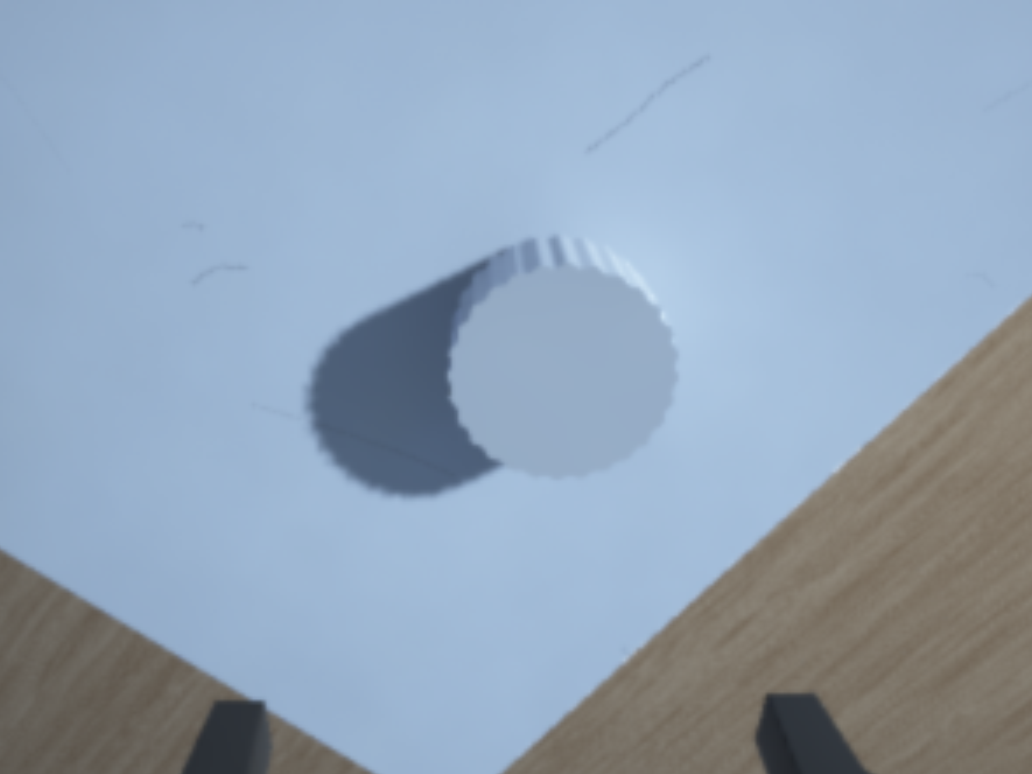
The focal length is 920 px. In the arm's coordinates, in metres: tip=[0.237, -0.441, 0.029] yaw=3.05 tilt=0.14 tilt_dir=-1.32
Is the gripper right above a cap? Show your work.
Cap: at (561, 358)
Spot straight below the gripper: (503, 406)
Offset right in the picture ≈ 0.014 m
Offset up in the picture ≈ 0.013 m
Picture right, in the arm's axes = (cos(yaw), sin(yaw)) = (cos(3.05), sin(3.05)) = (-0.996, 0.091)
Picture up, in the arm's axes = (-sin(yaw), cos(yaw)) = (-0.091, -0.996)
Move = offset right × picture right + offset up × picture up = 0.014 × (-0.996, 0.091) + 0.013 × (-0.091, -0.996) = (-0.015, -0.012) m
Goal = tip + move = (0.237, -0.441) + (-0.015, -0.012) = (0.222, -0.453) m
Distance to move = √((-0.015)² + (-0.012)²) = 0.019 m
Lined up (within 0.02 m)? 0.019 < 0.02, so yes
